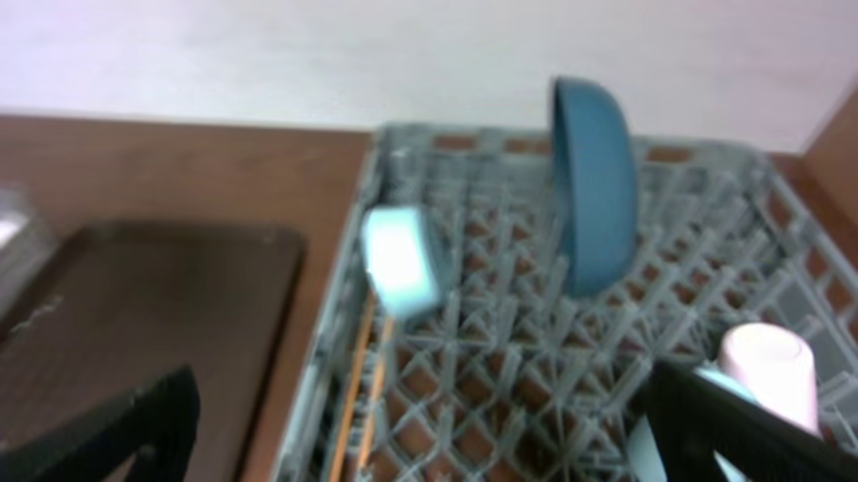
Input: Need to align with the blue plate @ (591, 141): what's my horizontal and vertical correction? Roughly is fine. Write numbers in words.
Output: right: twelve centimetres, then up: one centimetre
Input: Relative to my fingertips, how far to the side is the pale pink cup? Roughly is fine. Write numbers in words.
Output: right: twenty-six centimetres
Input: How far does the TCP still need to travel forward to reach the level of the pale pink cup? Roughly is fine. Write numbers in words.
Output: twenty centimetres
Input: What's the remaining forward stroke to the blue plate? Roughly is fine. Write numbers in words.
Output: twenty-four centimetres
